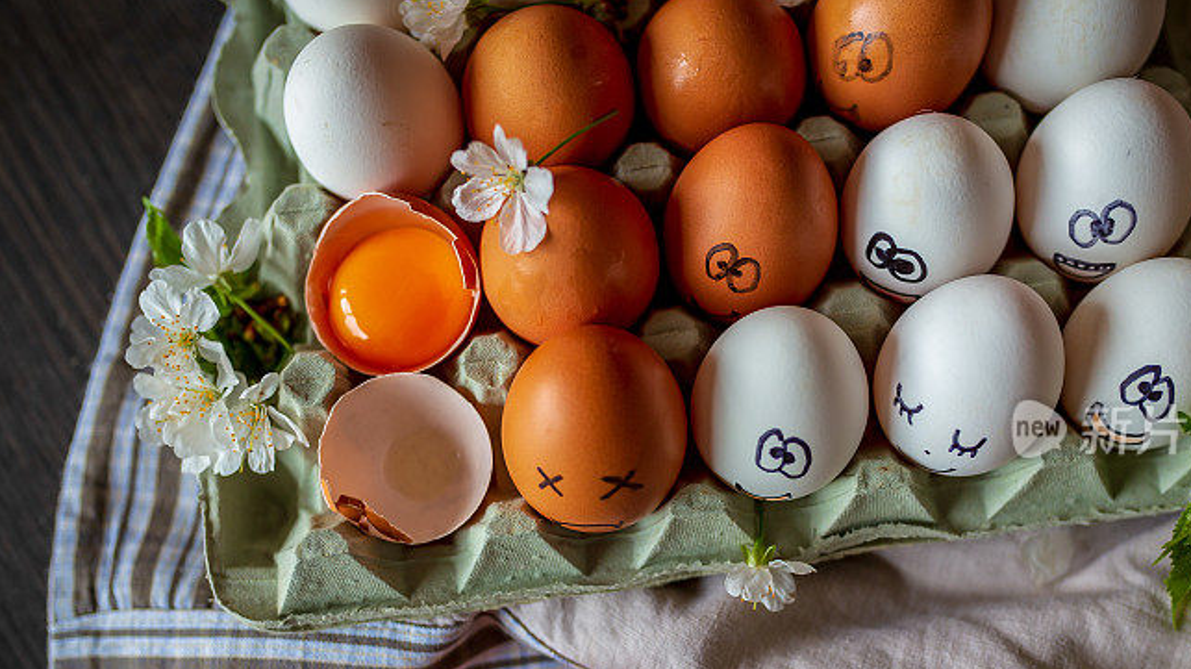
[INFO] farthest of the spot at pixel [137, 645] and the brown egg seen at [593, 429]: The spot at pixel [137, 645].
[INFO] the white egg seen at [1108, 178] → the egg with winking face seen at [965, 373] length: 0.060 m.
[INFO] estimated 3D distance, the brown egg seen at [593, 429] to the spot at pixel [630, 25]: 0.114 m.
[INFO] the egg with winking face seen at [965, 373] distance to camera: 0.319 m.
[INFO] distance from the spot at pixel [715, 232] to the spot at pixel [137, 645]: 0.212 m.
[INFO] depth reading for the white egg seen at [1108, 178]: 0.328 m.
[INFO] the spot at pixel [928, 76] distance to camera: 0.338 m.
